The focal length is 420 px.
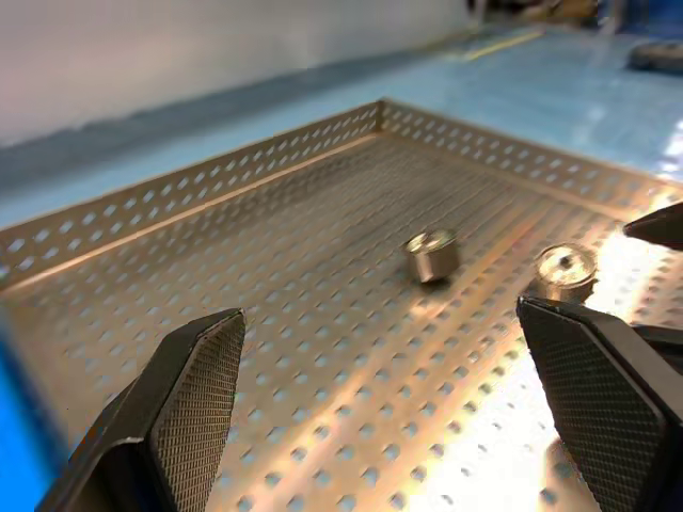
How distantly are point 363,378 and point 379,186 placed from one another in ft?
0.700

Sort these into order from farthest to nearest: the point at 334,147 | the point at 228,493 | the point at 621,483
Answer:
the point at 334,147, the point at 228,493, the point at 621,483

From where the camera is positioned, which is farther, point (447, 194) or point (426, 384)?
point (447, 194)

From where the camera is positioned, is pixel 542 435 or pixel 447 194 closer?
pixel 542 435

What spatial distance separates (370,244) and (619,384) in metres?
0.257

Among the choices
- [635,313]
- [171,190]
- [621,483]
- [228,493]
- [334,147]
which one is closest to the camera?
[621,483]

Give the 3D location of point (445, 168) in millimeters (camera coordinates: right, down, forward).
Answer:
(103, -90, 419)

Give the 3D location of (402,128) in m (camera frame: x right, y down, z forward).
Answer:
(0.068, -0.147, 0.475)

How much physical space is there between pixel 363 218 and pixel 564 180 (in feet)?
0.603

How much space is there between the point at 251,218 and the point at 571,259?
236mm

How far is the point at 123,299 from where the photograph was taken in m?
0.273

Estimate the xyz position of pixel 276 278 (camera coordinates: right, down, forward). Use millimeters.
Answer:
(-45, 14, 292)

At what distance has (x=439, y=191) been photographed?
38.3cm

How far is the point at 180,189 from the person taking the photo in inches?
13.52

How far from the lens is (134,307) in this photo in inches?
10.52

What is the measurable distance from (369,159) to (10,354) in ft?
1.098

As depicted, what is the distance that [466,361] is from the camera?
232 millimetres

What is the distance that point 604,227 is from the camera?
333mm

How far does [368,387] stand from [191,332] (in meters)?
0.154

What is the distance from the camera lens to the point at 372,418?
205mm

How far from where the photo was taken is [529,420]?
0.662 feet

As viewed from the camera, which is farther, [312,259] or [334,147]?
[334,147]

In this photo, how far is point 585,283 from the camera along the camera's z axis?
0.784 ft
